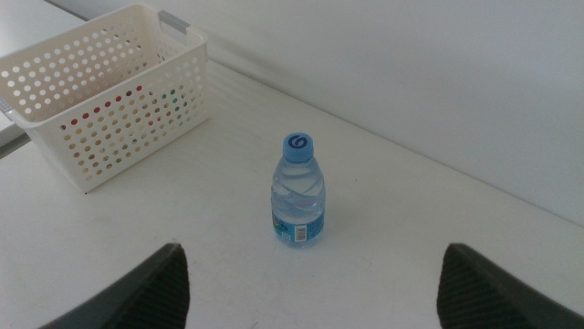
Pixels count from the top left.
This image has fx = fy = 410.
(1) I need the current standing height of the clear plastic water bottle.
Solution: Its top is 16.7cm up.
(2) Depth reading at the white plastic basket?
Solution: Estimated at 50.0cm.
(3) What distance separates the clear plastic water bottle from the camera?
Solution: I'd say 43.9cm.
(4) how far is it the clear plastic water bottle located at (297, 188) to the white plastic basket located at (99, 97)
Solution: About 26.8cm.
